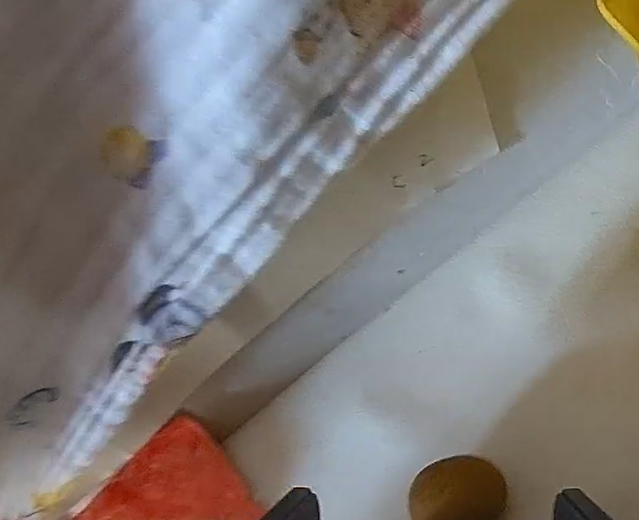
Q1. Give me the depth of point (575, 286). (Unit: centimetres) No need to be exact. Write numbers in words.
A1. Twenty-one centimetres.

Q2. Estimate, in the real 3D scene, the distance from point (87, 488) to point (257, 137). (Unit: centimetres) No need to be exact. Write numbers in words.
A2. Fifteen centimetres.

Q3. What's the 3D distance point (274, 39) to point (189, 509)? (Unit: centimetres) No need to be exact. Write numbers in words.
A3. Seventeen centimetres.

Q4. I wonder if point (87, 488) is further away from the camera than point (274, 39).
A4. Yes.

Q5. Which of these is closer to the viewer: point (189, 509) or point (71, 338)?
A5. Point (71, 338).

